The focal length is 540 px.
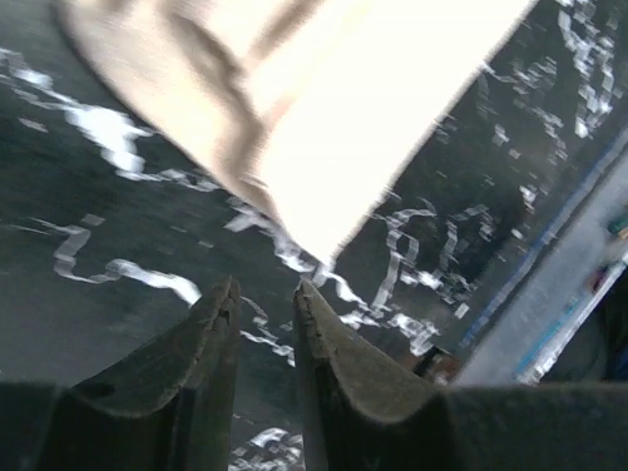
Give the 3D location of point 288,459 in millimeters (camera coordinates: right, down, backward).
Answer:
(-18, 150, -368)

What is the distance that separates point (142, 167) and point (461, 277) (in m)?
0.301

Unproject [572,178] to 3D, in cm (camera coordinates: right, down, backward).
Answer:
(21.6, -4.8, -47.0)

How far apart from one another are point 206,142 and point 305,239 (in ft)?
0.191

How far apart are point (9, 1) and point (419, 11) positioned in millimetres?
137

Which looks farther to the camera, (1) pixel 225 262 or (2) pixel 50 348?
(1) pixel 225 262

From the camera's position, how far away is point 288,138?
17.3 centimetres

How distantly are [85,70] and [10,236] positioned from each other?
50 mm

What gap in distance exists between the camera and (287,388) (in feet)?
1.014

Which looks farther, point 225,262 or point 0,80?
point 225,262

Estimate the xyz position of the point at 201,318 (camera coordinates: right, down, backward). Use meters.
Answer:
(-0.023, 0.016, -0.107)

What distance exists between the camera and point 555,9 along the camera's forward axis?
11.37 inches

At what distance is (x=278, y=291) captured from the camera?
0.816ft

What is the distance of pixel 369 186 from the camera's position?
225 millimetres

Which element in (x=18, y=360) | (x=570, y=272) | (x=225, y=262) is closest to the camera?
(x=18, y=360)

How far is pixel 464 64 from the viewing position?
0.230m

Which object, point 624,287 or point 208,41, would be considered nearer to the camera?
point 208,41

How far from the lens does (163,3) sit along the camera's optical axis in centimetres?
13.0

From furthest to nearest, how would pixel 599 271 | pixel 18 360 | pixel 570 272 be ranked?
pixel 599 271, pixel 570 272, pixel 18 360

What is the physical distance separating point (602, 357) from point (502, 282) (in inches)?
29.31

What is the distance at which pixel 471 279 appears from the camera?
42.8 centimetres

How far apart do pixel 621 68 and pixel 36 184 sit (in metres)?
0.414

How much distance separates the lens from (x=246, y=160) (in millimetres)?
178
